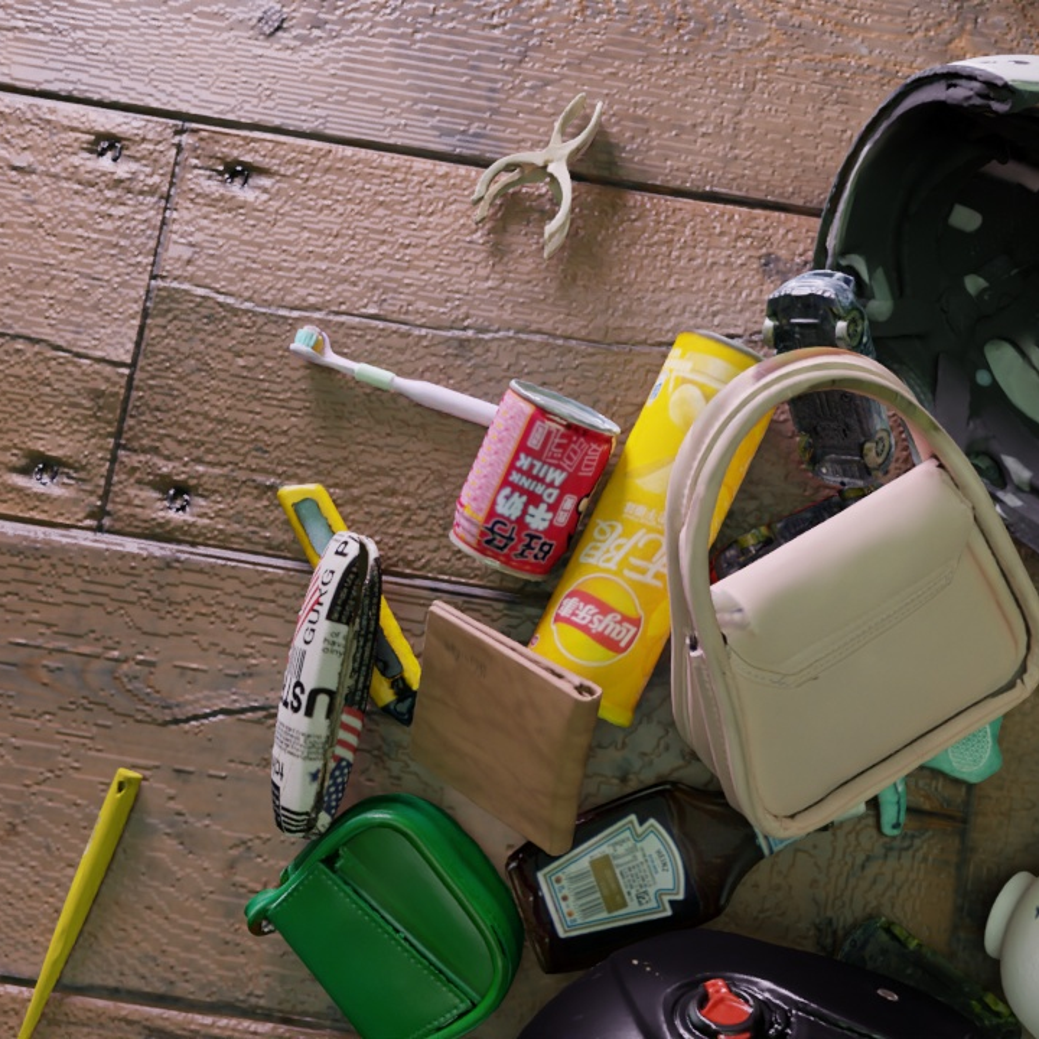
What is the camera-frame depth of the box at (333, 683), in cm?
70.1
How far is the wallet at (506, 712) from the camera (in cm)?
69.7
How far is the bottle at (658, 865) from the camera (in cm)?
72.3
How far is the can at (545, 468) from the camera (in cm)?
72.3
